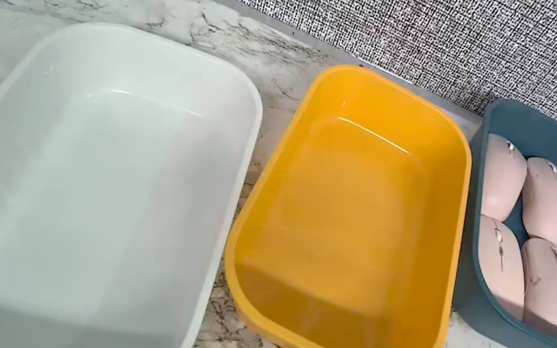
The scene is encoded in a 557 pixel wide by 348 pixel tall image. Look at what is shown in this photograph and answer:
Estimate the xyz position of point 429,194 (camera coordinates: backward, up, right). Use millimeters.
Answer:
(-393, -19, 149)

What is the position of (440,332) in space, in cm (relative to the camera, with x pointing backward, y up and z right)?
(-27.5, -10.0, 11.1)

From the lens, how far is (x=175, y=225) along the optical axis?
34.9cm

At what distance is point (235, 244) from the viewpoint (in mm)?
284

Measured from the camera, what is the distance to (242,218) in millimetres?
289

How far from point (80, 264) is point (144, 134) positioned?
10.7cm

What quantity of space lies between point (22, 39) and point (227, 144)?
0.630 feet

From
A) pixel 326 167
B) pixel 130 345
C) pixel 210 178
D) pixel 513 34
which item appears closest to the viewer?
pixel 130 345

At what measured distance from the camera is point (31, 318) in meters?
0.305

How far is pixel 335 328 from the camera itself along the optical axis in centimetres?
32.9

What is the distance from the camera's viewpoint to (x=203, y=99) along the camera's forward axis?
38.5cm

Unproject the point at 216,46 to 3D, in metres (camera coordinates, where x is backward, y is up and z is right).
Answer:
(-0.448, 0.124, -0.060)

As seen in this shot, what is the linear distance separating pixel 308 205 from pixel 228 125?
0.098 meters

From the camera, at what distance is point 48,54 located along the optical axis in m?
0.340

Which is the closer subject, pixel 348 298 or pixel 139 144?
pixel 348 298

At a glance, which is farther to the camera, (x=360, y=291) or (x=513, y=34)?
(x=513, y=34)

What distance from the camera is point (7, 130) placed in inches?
12.65

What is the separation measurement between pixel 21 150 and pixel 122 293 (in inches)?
4.80

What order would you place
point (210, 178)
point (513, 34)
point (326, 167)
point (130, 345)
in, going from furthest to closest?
point (513, 34), point (326, 167), point (210, 178), point (130, 345)

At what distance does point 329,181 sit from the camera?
391mm

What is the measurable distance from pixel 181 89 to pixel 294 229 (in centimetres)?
15.0

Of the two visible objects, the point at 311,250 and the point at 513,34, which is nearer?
the point at 311,250

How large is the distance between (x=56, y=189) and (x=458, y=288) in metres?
0.319
